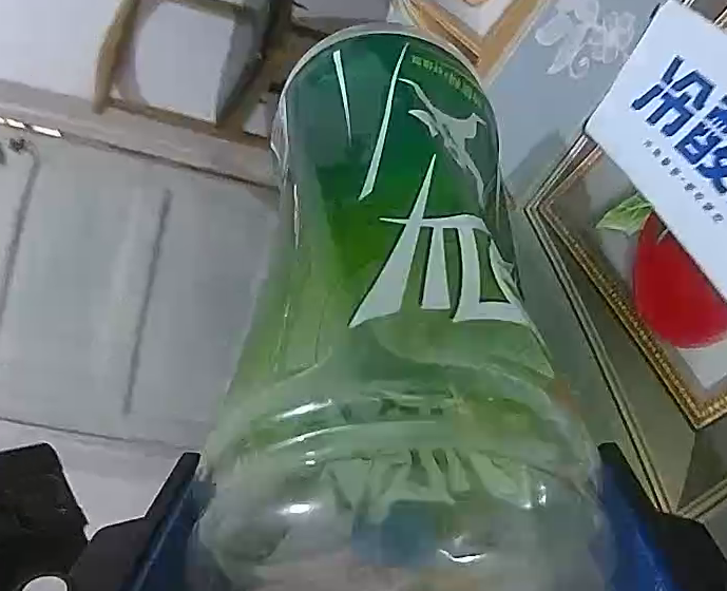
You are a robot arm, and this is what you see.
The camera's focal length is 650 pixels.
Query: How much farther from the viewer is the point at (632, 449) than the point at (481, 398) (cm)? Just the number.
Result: 7.8
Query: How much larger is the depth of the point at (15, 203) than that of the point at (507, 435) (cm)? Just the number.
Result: 146.3
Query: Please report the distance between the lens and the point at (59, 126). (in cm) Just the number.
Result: 149.9
